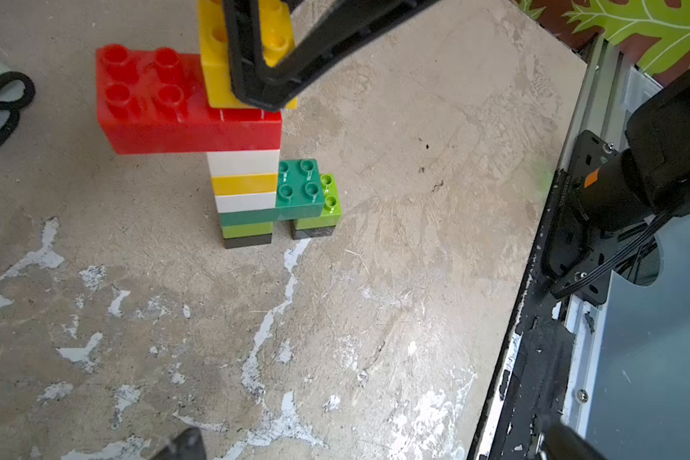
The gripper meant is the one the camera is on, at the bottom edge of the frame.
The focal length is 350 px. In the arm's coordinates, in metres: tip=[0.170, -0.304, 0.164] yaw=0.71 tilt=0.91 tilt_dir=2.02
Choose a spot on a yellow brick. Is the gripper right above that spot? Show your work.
Yellow brick: at (255, 183)
Going straight down, the gripper lands at: (308, 423)
Gap right in the image: about -0.046 m
Gap up in the image: about 0.109 m
Image right, in the arm's axes = (cos(yaw), sin(yaw)) = (cos(0.71), sin(0.71)) = (0.758, 0.652)
Image up, in the arm's axes = (-sin(yaw), cos(yaw)) = (-0.652, 0.758)
Move = gap right * image right + gap up * image up = -0.046 * (0.758, 0.652) + 0.109 * (-0.652, 0.758) = (-0.106, 0.053) m
Target = tip + move = (0.170, -0.304) + (-0.106, 0.053) = (0.064, -0.251) m
Length of the move = sqrt((-0.106)^2 + 0.053^2) = 0.119 m
Lined up (within 0.02 m)? 0.119 >= 0.02, so no
